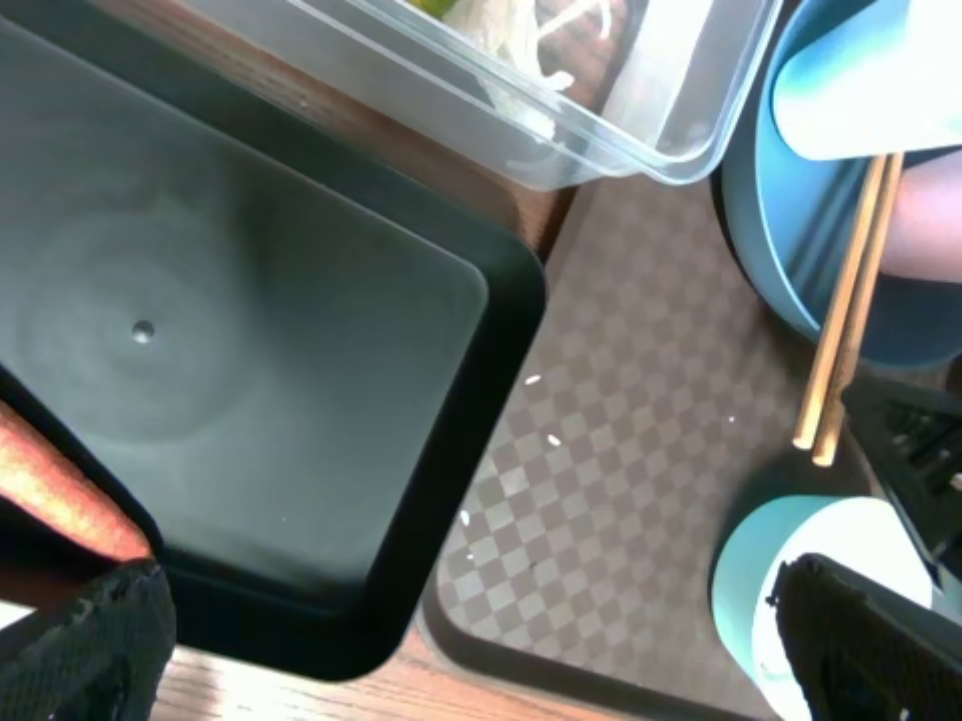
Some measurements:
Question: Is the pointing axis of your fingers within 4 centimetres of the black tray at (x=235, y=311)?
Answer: nope

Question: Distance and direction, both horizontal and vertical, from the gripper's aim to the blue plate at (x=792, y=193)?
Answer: right 17.3 centimetres, up 0.1 centimetres

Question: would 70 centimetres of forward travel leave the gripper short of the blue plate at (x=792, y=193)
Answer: nope

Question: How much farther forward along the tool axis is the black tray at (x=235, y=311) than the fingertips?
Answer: 17.1 centimetres

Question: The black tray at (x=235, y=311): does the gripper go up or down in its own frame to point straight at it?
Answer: down

